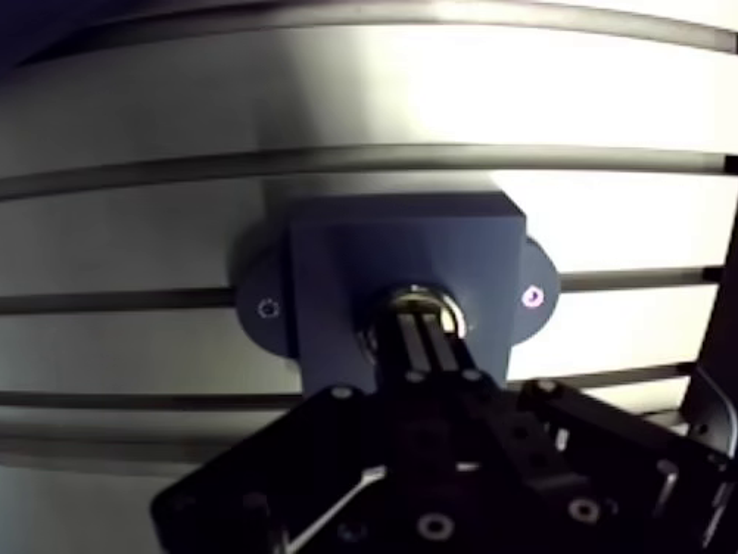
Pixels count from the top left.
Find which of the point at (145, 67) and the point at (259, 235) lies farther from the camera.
the point at (259, 235)
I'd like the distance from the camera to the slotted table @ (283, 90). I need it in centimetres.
approximately 17.3cm
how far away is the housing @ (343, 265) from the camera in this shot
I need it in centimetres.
approximately 17.5cm
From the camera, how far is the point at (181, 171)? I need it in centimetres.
approximately 18.7cm
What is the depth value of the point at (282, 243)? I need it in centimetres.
approximately 18.7cm
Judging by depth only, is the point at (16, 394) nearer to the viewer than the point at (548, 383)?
no
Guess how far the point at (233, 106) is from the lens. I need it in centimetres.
approximately 17.4cm
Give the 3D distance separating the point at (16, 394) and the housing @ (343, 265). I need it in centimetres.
approximately 17.4cm
